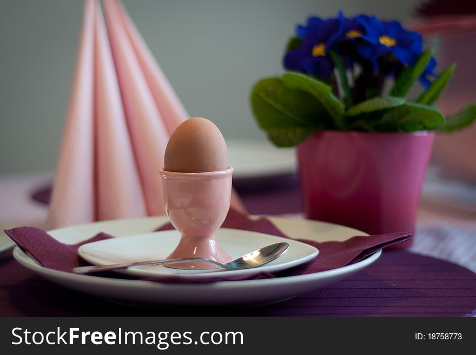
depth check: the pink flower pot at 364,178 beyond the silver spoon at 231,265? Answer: Yep.
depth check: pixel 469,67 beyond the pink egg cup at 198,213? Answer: Yep.
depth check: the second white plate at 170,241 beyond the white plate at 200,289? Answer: Yep.
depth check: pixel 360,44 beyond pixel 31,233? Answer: Yep.
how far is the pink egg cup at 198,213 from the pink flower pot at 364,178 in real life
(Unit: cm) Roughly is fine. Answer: 22 centimetres.
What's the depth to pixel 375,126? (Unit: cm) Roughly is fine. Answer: 75 centimetres.
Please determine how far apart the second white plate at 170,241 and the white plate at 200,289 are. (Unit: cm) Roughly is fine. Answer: 15 centimetres.
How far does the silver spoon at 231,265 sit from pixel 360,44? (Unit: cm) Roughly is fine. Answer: 26 centimetres.
